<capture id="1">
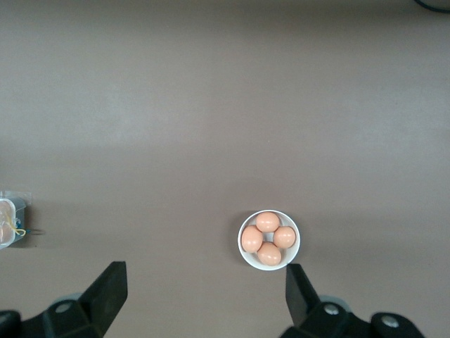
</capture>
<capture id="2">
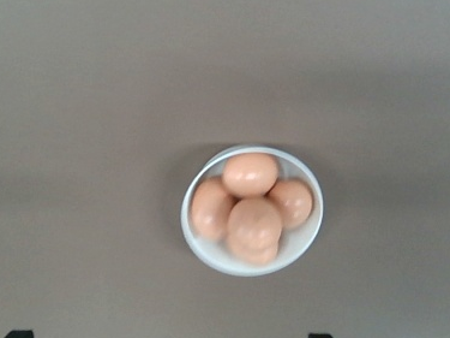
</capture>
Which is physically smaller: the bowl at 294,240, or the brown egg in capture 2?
the brown egg
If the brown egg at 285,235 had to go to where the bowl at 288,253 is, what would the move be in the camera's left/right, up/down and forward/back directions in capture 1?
right by 0.009 m; down by 0.037 m; forward by 0.008 m
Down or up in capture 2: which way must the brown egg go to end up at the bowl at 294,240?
down
